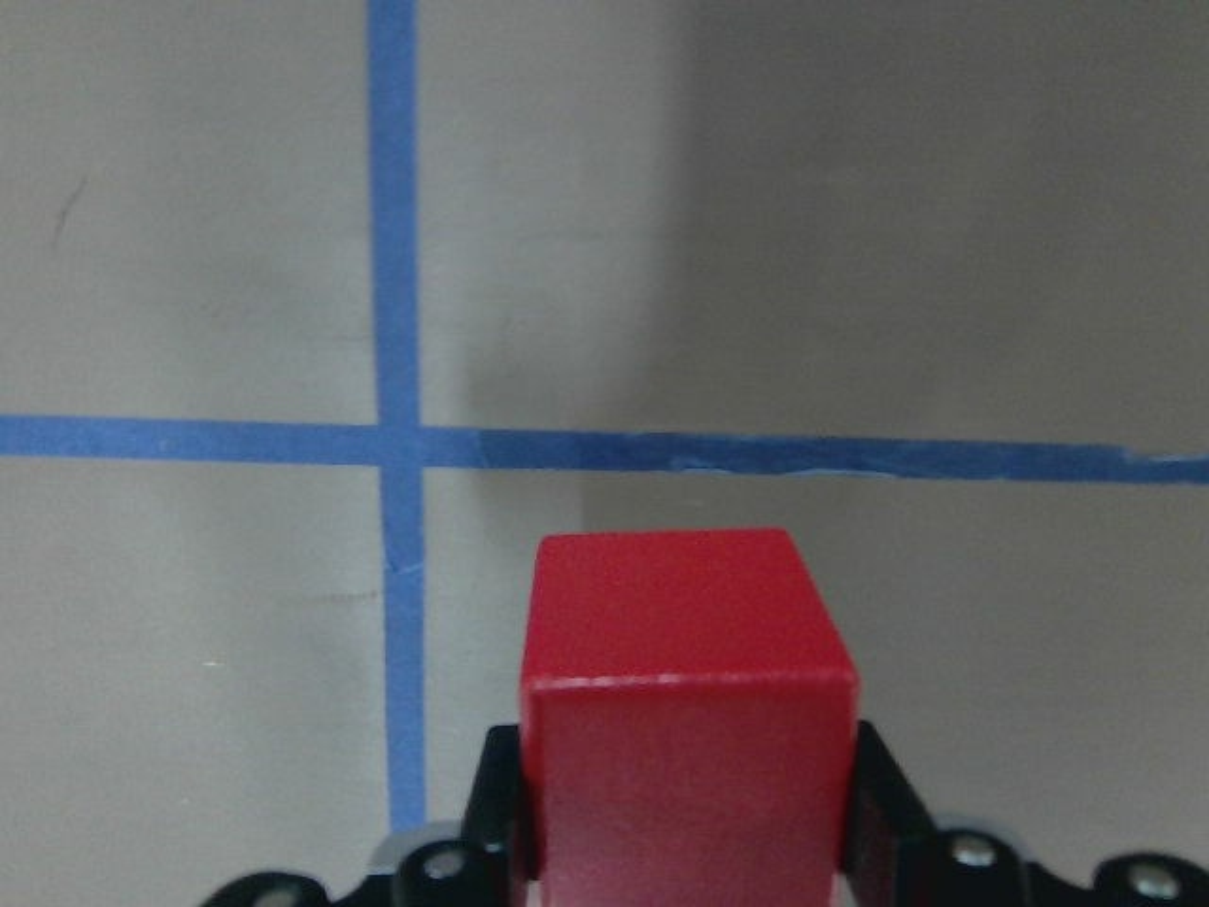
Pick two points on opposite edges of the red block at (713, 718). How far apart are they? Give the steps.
Physical size ≈ 5.0 cm
Endpoints: (522, 718), (854, 718)
Apparent size = 854 - 522 = 332 px
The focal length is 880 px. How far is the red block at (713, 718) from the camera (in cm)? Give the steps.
Depth = focal length × physical size / apparent size = 880 × 5.0 / 332 = 13.3 cm
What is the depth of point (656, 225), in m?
0.197
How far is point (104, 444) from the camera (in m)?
0.208
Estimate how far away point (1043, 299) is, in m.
0.205
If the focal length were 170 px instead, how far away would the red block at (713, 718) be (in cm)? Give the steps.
Depth = focal length × physical size / apparent size = 170 × 5.0 / 332 = 2.6 cm
